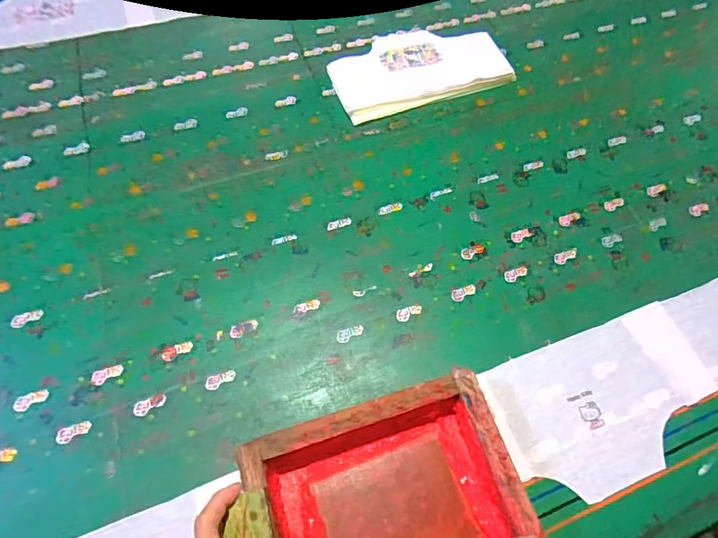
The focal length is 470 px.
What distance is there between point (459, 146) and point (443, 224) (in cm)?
14.1

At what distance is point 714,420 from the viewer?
0.508 m

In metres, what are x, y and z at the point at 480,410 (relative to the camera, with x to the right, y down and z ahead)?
(0.127, 0.147, 0.478)

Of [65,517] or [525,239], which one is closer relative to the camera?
[65,517]

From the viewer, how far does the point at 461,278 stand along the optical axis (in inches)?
23.56

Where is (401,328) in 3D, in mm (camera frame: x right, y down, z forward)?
(53, 72, 570)

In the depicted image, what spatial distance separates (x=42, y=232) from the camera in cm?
64.1

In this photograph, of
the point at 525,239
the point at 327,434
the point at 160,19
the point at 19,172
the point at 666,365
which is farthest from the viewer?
the point at 160,19

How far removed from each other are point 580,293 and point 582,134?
0.280m

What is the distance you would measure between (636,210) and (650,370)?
235mm

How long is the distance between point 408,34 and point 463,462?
0.681 metres

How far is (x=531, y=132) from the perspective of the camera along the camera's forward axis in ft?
2.333

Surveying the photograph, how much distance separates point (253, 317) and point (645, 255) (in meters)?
0.517

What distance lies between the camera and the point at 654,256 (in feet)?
1.978

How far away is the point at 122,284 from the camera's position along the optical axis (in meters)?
0.598

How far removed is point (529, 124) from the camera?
71.9cm

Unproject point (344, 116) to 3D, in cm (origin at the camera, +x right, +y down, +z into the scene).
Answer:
(-2.1, -23.5, 73.0)

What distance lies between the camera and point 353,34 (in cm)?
82.0

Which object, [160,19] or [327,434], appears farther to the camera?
[160,19]

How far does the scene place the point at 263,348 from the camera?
563mm

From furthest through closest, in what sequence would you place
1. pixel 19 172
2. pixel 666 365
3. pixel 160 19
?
pixel 160 19 > pixel 19 172 > pixel 666 365

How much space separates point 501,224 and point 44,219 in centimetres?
60.8

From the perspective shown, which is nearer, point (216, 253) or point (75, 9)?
point (216, 253)
